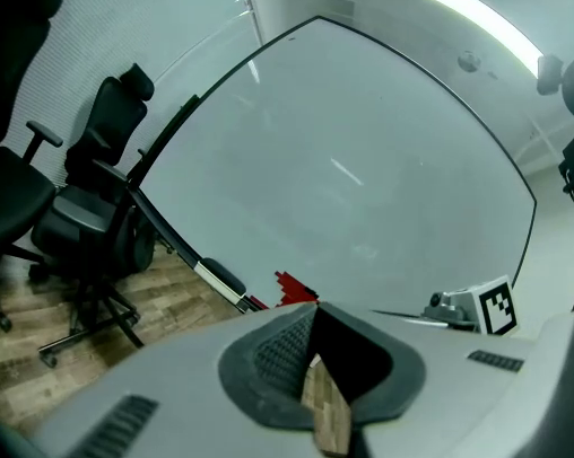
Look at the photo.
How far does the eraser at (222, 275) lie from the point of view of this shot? 32.6 cm
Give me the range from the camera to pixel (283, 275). 34.1 cm
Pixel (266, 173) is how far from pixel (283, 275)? 21.5 cm
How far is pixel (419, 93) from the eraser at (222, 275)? 68.4 cm
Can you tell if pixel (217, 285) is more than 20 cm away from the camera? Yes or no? yes
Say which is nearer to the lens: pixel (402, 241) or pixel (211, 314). pixel (402, 241)
